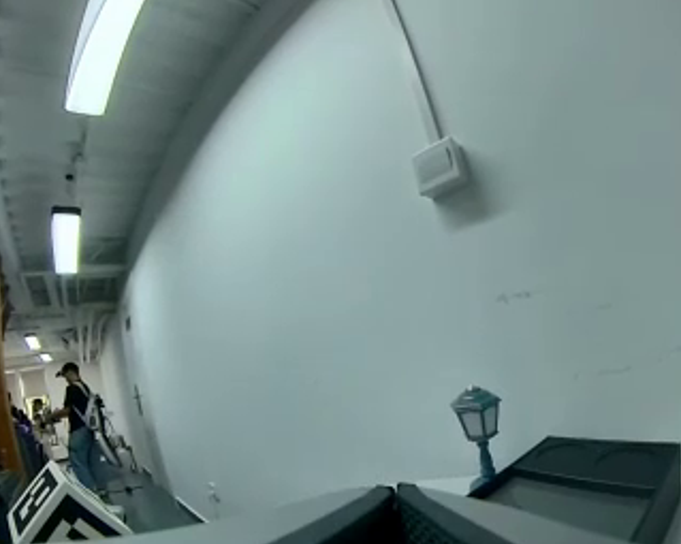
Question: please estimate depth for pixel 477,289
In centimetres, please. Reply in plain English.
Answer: In camera coordinates, pixel 477,289 has a depth of 54.5 centimetres.

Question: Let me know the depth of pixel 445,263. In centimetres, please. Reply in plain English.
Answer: Along the camera's viewing axis, pixel 445,263 is 59.8 centimetres out.

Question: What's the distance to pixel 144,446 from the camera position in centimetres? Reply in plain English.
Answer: The depth of pixel 144,446 is 325.7 centimetres.

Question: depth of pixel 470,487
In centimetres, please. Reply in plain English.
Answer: The distance between the lens and pixel 470,487 is 42.2 centimetres.

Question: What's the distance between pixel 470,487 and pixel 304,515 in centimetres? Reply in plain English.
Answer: Taking depth into account, pixel 470,487 and pixel 304,515 are 49.6 centimetres apart.

